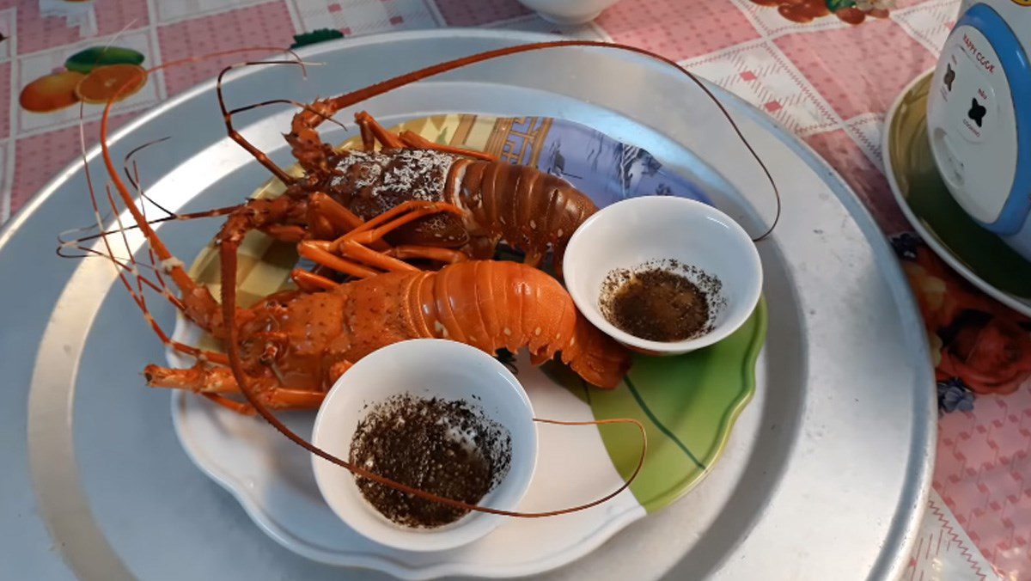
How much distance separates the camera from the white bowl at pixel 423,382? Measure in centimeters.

roughly 43.2 centimeters

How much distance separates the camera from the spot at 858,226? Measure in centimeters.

roughly 48.3 centimeters

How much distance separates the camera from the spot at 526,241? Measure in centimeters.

roughly 52.8 centimeters

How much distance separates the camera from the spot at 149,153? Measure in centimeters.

roughly 54.1 centimeters

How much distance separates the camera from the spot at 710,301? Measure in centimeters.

roughly 46.9 centimeters

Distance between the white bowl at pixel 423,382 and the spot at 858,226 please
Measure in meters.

roughly 0.234 meters

